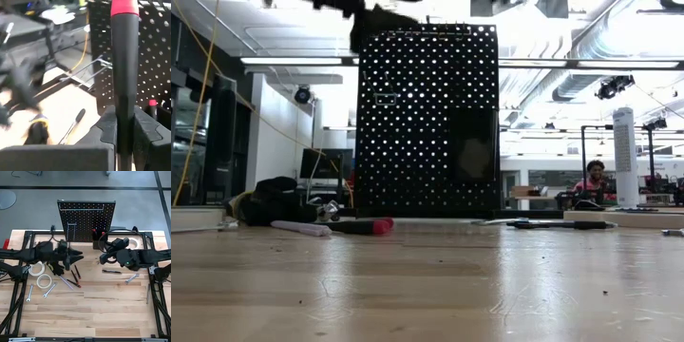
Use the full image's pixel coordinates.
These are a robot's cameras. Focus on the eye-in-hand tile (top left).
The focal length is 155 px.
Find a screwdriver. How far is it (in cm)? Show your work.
Pixel: (124, 62)
Endpoints: (113, 85), (136, 85)
Size in pixels = 136 − 113 = 23 px
True size ≈ 1.3 cm
Distance from the camera = focal length × true size / size in pixels = 155 × 1.3 / 23 = 8.8 cm
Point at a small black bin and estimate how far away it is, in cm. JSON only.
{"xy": [170, 120], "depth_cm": 31.9}
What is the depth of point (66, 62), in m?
2.752
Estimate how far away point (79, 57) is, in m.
2.918
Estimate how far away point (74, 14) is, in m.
2.261
